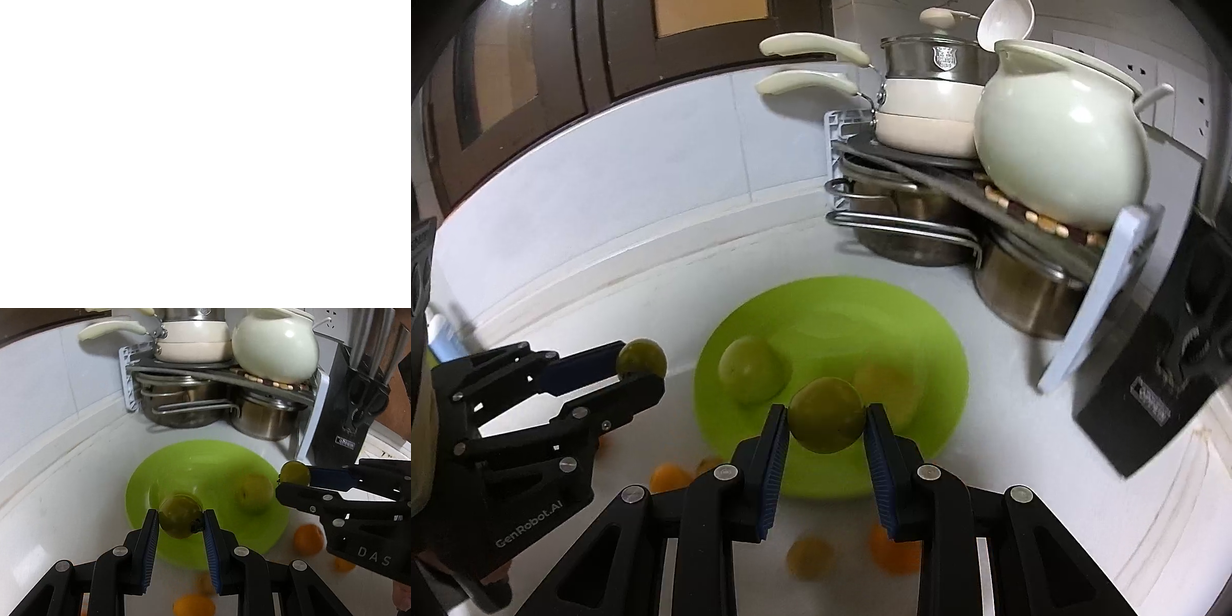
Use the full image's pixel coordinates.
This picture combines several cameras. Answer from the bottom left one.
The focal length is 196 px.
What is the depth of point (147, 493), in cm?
26.0
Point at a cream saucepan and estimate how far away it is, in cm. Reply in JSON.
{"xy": [195, 341], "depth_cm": 30.0}
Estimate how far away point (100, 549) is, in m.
0.207
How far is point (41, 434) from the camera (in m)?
0.302
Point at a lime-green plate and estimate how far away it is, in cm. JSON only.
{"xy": [215, 459], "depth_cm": 31.5}
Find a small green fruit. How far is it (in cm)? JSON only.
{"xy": [180, 519], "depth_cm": 11.1}
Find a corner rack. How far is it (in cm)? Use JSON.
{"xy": [227, 372], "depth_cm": 30.7}
